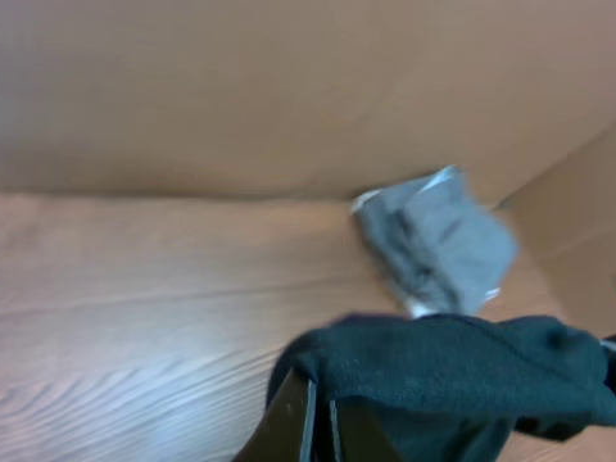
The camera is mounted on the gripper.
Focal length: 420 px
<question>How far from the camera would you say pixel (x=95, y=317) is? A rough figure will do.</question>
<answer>About 53 centimeters from the camera.</answer>
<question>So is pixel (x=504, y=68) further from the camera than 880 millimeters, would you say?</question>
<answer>No.</answer>
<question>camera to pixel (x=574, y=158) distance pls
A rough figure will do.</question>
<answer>101 centimeters from the camera.</answer>
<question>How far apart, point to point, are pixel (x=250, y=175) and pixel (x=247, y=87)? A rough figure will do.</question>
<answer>They're about 19 centimeters apart.</answer>
